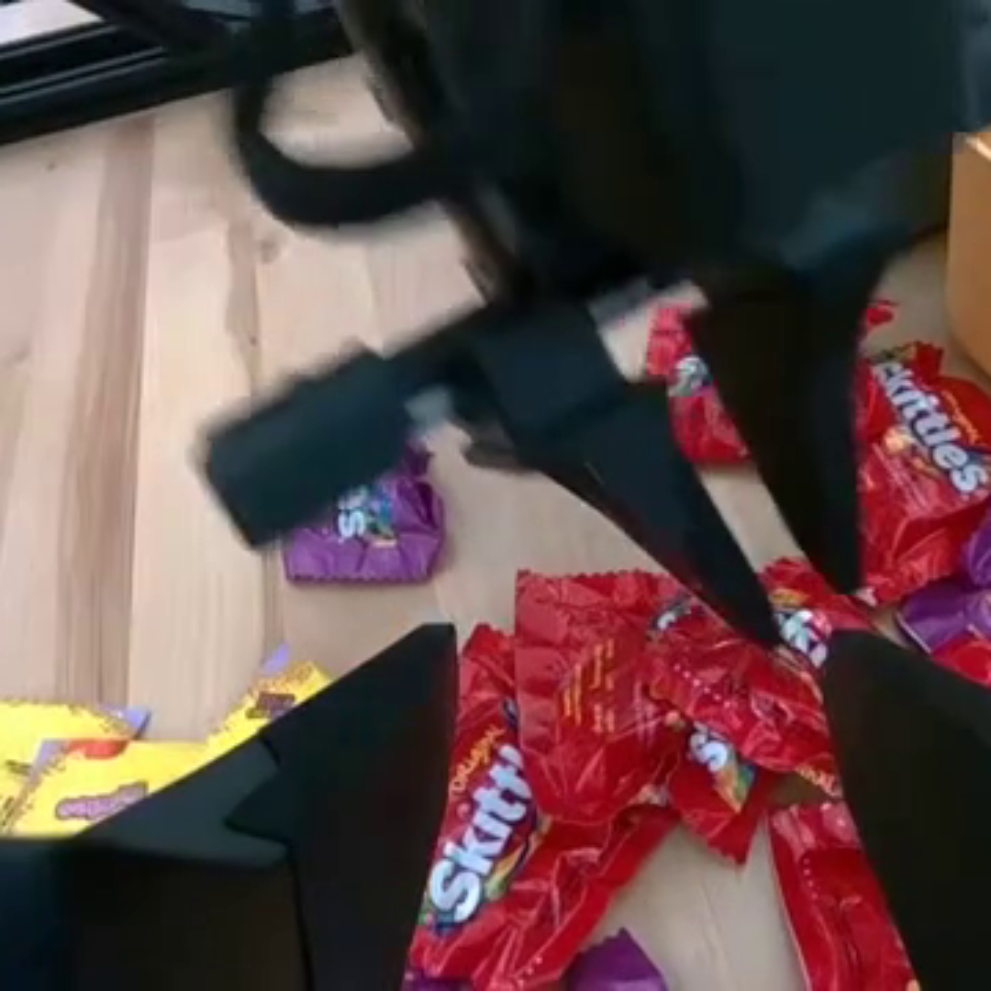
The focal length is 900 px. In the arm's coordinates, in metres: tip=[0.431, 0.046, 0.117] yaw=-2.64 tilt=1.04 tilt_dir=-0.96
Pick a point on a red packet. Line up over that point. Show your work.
Red packet: at (838, 912)
Where the gripper would land: (710, 915)
Offset right in the image ≈ 0.028 m
Offset up in the image ≈ -0.003 m
Image right, in the arm's axes = (cos(yaw), sin(yaw)) = (cos(-2.64), sin(-2.64)) = (-0.877, -0.481)
Image up, in the arm's axes = (-sin(yaw), cos(yaw)) = (0.481, -0.877)
Move = offset right * image right + offset up * image up = 0.028 * (-0.877, -0.481) + (-0.003) * (0.481, -0.877) = (-0.026, -0.011) m
Target = tip + move = (0.431, 0.046) + (-0.026, -0.011) = (0.405, 0.035) m
Distance to move = sqrt((-0.026)^2 + (-0.011)^2) = 0.028 m
Lined up already (within 0.02 m)? 0.028 >= 0.02, so no
